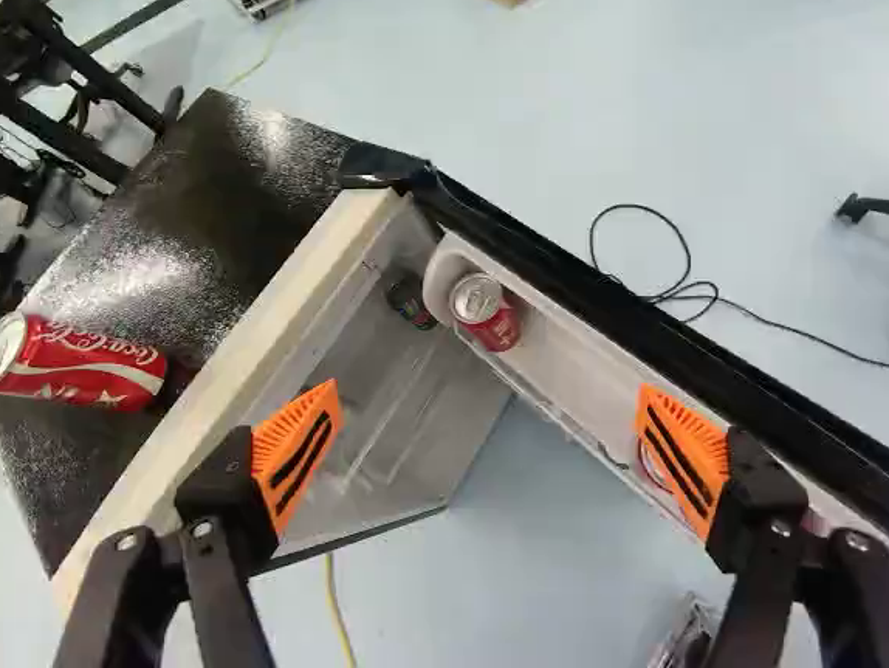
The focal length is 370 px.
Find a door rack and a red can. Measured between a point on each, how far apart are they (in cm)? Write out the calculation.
Door rack: pixel (558, 375), depth: about 38.2 cm
Red can: pixel (79, 363), depth: about 28.8 cm
Offset across the image: about 40.0 cm
Depth offset = 38.2 - 28.8 = 9.4 cm
Distance = sqrt(offset across the image^2 + depth offset^2) = sqrt(40.0^2 + 9.4^2) = 41.1 cm
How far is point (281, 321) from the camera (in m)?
0.32
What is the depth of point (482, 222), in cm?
31.1
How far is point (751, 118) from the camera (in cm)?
119.5
